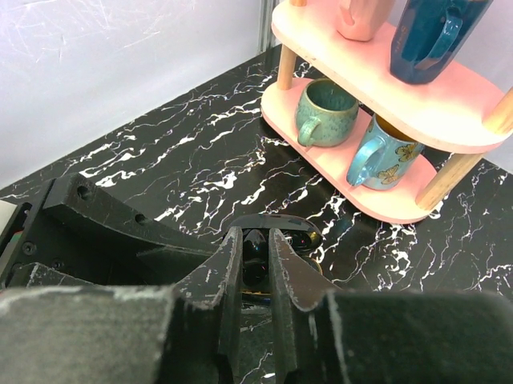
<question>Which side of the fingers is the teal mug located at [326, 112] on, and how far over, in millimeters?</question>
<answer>Right by 108 mm.</answer>
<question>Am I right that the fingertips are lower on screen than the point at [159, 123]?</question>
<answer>Yes.</answer>
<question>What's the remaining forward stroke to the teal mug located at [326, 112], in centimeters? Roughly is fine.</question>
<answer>About 33 cm.</answer>
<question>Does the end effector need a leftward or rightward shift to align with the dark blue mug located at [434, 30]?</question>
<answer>Right.</answer>
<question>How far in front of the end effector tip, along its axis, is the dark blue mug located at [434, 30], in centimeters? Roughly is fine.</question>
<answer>About 27 cm.</answer>
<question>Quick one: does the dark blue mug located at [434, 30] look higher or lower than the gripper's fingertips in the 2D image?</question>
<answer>Higher.</answer>
